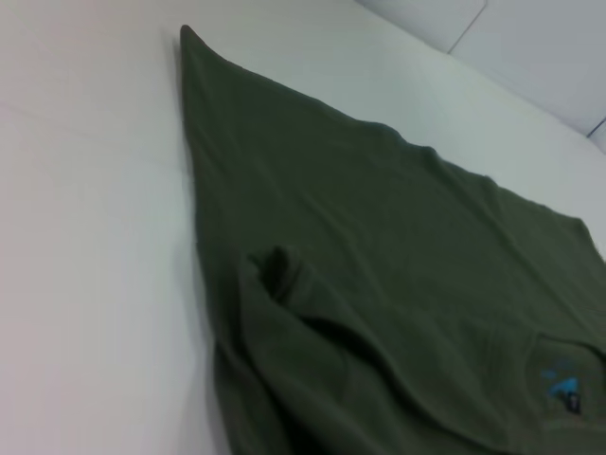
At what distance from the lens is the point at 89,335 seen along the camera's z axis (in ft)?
0.75

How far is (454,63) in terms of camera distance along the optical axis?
0.91 meters

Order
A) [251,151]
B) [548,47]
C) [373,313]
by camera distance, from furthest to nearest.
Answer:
[548,47], [251,151], [373,313]

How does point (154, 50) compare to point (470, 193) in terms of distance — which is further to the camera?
point (470, 193)

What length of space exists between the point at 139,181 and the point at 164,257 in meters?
0.05

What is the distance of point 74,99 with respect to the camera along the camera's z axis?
32.8 centimetres

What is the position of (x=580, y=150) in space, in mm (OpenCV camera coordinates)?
(482, -137, 988)

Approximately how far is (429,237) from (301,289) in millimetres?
168

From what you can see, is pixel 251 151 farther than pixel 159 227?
Yes

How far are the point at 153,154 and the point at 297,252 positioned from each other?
10.0cm

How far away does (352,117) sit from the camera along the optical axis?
0.54m

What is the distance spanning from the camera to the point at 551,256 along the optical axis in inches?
22.17

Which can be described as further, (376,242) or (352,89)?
(352,89)

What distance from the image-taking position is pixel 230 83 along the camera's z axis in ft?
1.44

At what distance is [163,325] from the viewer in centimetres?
25.1

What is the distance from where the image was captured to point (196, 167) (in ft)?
1.13

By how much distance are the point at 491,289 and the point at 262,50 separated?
288 mm

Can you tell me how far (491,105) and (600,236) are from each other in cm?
25.9

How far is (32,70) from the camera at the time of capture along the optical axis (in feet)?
1.06

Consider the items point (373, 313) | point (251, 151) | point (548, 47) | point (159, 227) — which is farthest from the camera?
point (548, 47)

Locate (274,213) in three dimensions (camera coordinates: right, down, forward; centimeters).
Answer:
(-1.4, -1.1, 35.3)

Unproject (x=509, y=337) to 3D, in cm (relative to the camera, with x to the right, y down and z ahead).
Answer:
(14.8, 7.4, 40.5)

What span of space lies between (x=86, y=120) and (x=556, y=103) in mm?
930
